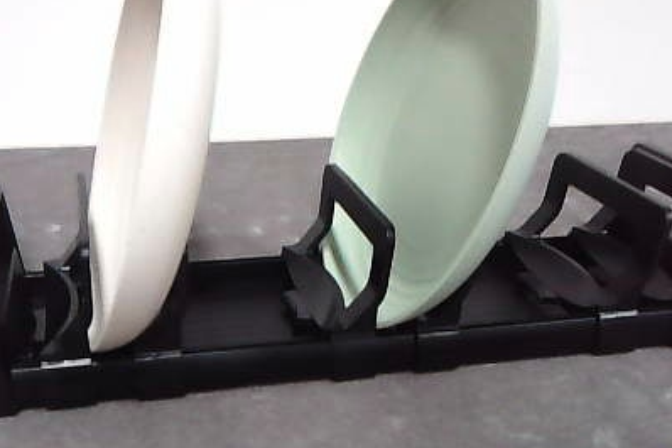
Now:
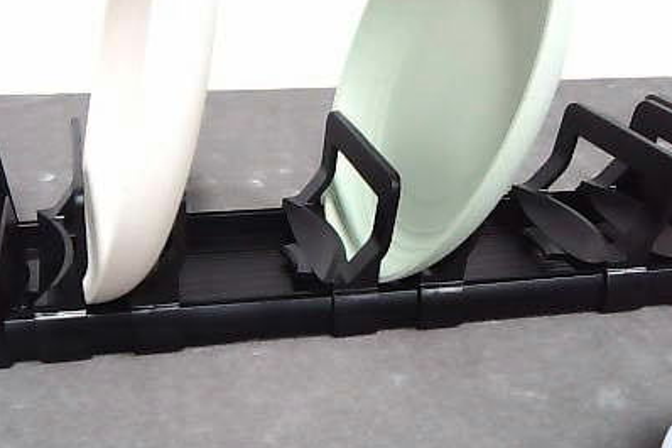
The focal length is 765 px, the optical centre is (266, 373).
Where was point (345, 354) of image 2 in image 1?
[344, 398]
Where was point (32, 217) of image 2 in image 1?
[39, 268]
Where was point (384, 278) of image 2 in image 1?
[381, 323]
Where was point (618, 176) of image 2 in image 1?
[608, 222]
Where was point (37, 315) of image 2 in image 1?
[43, 363]
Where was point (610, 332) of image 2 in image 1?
[604, 374]
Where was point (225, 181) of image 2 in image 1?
[226, 230]
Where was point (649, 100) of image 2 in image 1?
[636, 149]
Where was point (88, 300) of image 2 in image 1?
[93, 348]
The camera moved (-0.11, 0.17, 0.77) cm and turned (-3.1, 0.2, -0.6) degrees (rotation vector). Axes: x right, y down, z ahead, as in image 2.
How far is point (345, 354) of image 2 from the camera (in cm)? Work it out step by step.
Match in image 1: (344, 398)
Lens distortion: small
Corrected for the turn = (344, 398) rotated by (3.1, -0.2, 0.6) degrees = (341, 357)
Shift in x = 341 − 345 = -4 px, too small to triangulate
Depth ≈ 36.9 cm
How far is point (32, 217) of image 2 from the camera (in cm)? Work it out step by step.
Match in image 1: (39, 268)
Lens distortion: small
Corrected for the turn = (39, 268) rotated by (3.1, -0.2, 0.6) degrees = (35, 223)
Shift in y = 223 − 217 = 6 px, too small to triangulate
Depth ≈ 48.7 cm
